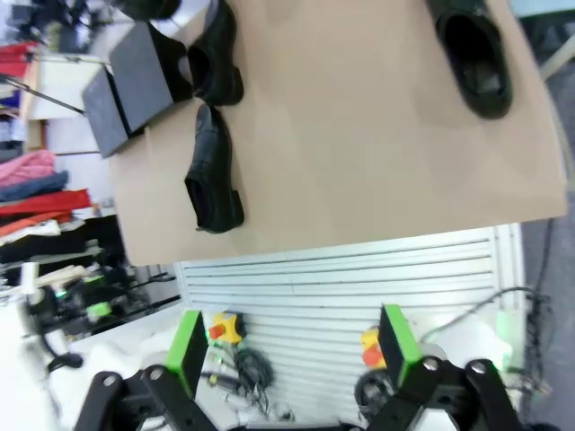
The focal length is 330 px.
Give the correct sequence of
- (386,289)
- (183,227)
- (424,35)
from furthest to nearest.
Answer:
(183,227) > (386,289) > (424,35)

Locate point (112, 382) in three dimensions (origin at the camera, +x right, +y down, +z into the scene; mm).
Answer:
(-54, 51, 83)

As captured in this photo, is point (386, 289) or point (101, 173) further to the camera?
point (101, 173)

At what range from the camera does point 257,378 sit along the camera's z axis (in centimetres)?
91.3

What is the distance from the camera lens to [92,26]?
285.1cm

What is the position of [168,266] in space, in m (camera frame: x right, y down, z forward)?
(-0.957, 0.377, 2.521)

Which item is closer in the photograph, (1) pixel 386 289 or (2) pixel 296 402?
(1) pixel 386 289

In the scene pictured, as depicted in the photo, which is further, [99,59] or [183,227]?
[99,59]

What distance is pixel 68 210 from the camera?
5.890 ft

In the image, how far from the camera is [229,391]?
101.4cm

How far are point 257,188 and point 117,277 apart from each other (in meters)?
2.979

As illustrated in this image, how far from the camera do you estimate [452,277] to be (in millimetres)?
562

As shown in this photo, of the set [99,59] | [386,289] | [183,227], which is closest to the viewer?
[386,289]

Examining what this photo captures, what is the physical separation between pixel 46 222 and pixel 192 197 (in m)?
1.636

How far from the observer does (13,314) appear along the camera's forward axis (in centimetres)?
42.1

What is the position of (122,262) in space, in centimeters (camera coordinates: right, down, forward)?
(-173.2, 45.3, 314.5)

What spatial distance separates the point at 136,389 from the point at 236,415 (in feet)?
3.901

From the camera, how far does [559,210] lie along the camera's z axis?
326mm

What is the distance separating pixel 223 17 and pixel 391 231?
1.713 feet

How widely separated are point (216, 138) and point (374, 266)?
1.362 feet

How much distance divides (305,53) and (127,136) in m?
0.561

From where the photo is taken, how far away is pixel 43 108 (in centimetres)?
273.0

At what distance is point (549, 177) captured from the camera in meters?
0.329
